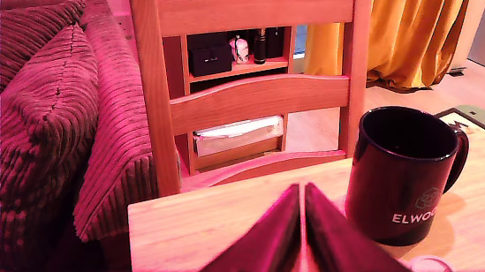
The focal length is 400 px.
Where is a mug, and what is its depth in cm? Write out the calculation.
Pixel: (387, 199)
Edge pixels: (394, 244), (418, 111)
Size in the image = sqrt((418 - 394)^2 + (244 - 111)^2) = 135 px
Physical size: about 12.2 cm
Distance from the camera = focal length * physical size / size in the image = 400 * 12.2 / 135 = 36.1 cm
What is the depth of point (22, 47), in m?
1.041
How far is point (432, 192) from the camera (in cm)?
32.5
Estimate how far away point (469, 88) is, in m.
2.310
